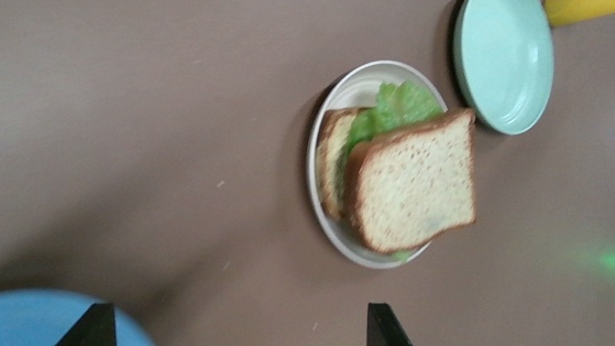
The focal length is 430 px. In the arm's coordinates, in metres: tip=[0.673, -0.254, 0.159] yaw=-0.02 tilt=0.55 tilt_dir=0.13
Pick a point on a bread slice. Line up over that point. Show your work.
Bread slice: at (409, 179)
Spot straight below the gripper: (135, 234)
Error right in the picture ≈ 0.219 m
Error up in the picture ≈ 0.032 m
Picture right, in the arm's axes = (cos(yaw), sin(yaw)) = (cos(-0.02), sin(-0.02)) = (1.000, -0.020)
Picture up, in the arm's axes = (-sin(yaw), cos(yaw)) = (0.020, 1.000)
Move = error right * picture right + error up * picture up = 0.219 * (1.000, -0.020) + 0.032 * (0.020, 1.000) = (0.220, 0.028) m
Goal = tip + move = (0.673, -0.254) + (0.220, 0.028) = (0.893, -0.226) m
Distance to move = sqrt(0.220^2 + 0.028^2) = 0.222 m
Already lined up (within 0.02 m)? 0.222 >= 0.02, so no
